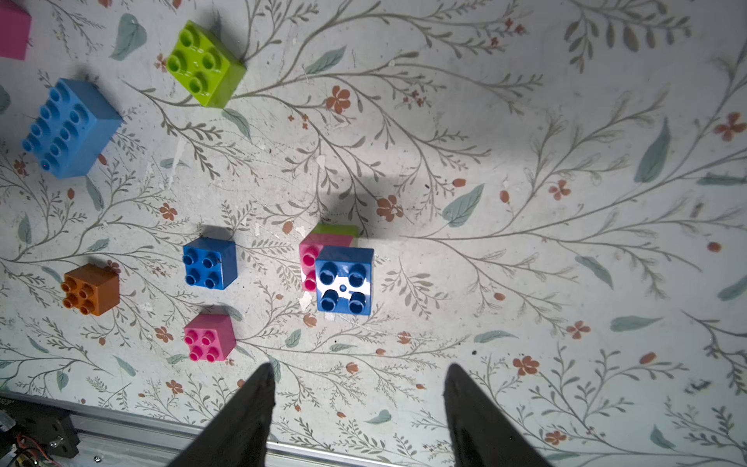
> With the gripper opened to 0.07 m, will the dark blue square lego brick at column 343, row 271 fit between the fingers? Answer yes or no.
yes
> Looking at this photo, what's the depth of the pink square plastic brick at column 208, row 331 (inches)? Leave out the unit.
8.8
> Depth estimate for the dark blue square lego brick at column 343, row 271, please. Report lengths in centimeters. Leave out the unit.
14.3
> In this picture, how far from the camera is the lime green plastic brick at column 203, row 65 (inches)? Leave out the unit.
6.1
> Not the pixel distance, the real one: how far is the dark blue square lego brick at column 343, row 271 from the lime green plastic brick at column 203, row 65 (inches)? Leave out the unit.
5.6
